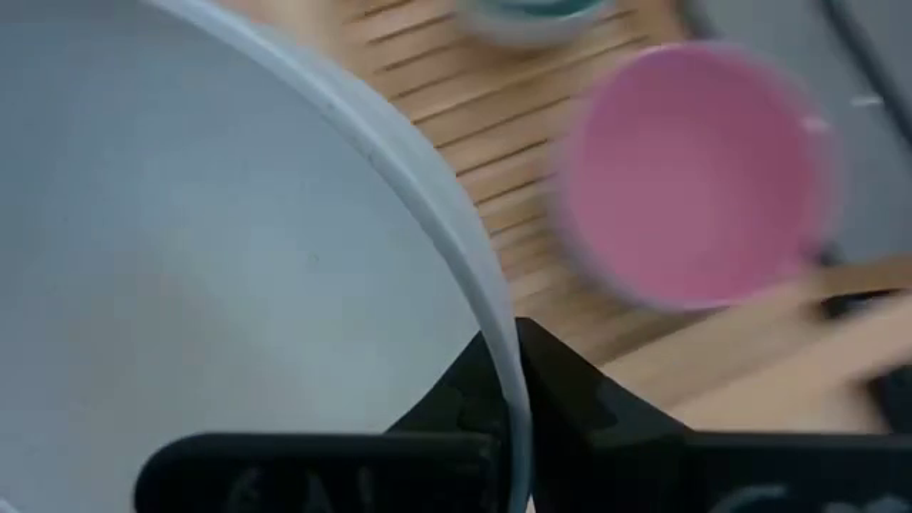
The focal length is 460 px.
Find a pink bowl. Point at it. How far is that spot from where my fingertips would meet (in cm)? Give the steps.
Where the fingertips would meet: pixel (503, 336), depth ≈ 10.9 cm
Pink bowl: pixel (694, 173), depth ≈ 28.1 cm
Ahead = object depth − fingertip depth = 28.1 − 10.9 = 17.2 cm
Right of the fingertips ≈ 13.5 cm
Down from the fingertips ≈ -7.1 cm
Distance = √(ahead² + right² + down²) = √(17.2² + 13.5² + (-7.1)²) = 23.0 cm
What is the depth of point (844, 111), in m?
1.313
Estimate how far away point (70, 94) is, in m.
0.106
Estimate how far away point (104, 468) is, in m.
0.130
